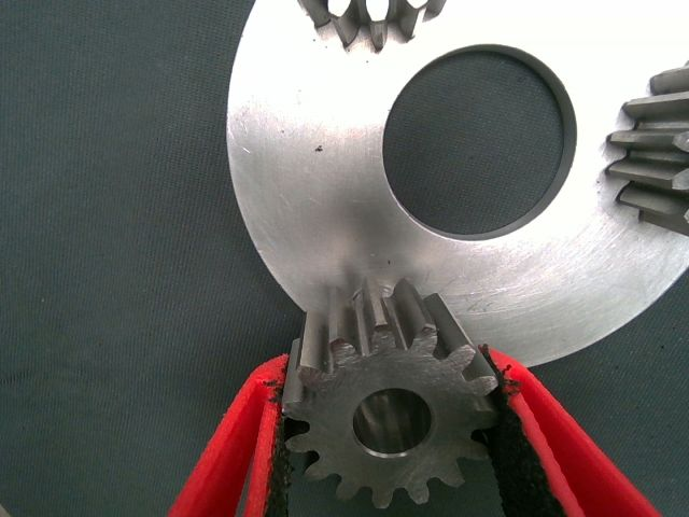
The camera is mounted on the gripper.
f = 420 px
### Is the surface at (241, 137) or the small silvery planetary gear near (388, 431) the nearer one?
The nearer one is the small silvery planetary gear near (388, 431).

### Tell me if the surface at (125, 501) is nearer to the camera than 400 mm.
yes

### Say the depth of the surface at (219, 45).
Around 111 mm.

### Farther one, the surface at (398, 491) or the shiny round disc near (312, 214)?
The surface at (398, 491) sits farther back.

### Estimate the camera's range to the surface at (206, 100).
I'd estimate 116 mm.

